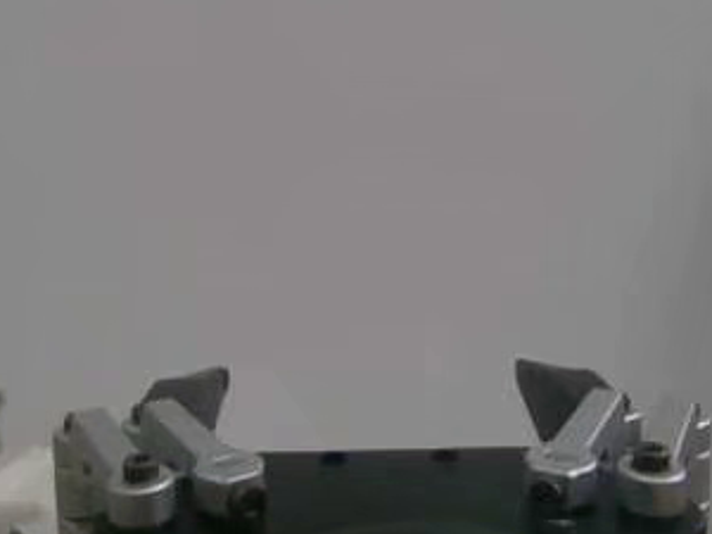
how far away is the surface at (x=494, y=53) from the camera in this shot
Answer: 0.678 meters
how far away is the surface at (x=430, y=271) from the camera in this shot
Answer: 0.675 meters
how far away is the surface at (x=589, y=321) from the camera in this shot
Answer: 0.688 meters
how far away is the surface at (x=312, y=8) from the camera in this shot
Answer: 0.663 meters
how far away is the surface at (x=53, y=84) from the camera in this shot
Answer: 0.649 meters
